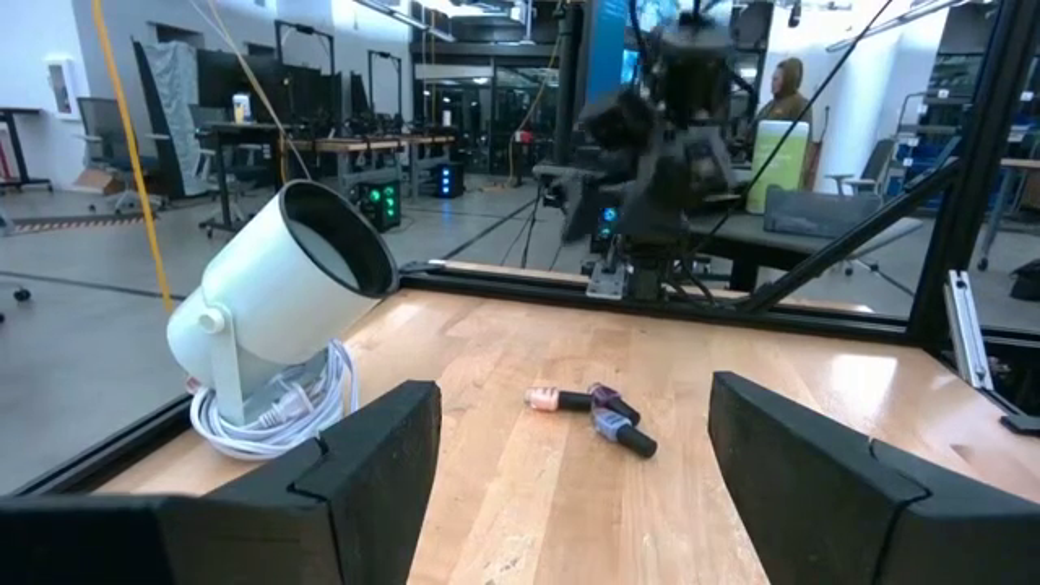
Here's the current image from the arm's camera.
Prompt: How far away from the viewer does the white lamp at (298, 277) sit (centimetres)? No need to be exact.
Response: ~35 centimetres.

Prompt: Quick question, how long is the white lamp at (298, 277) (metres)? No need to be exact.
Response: ~0.17 metres.

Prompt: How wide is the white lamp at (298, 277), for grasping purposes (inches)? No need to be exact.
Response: ~4 inches.

